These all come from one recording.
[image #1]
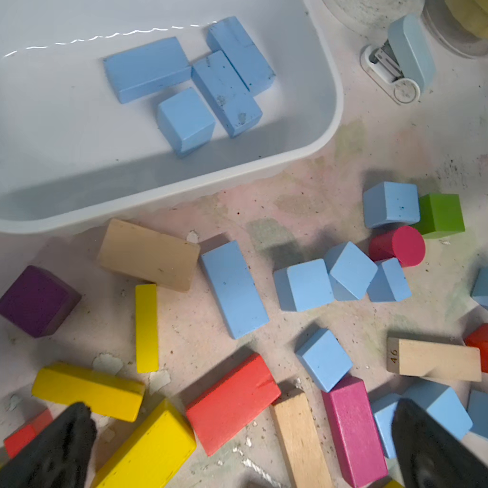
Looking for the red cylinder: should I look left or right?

Right

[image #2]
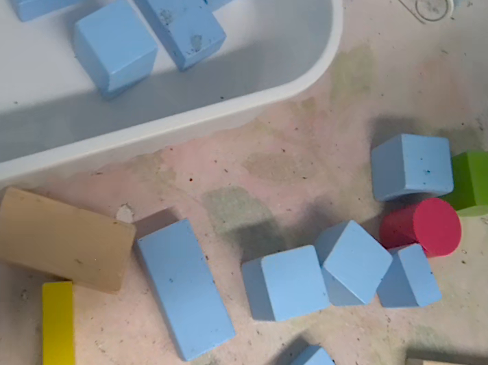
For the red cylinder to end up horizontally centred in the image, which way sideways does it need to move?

Left

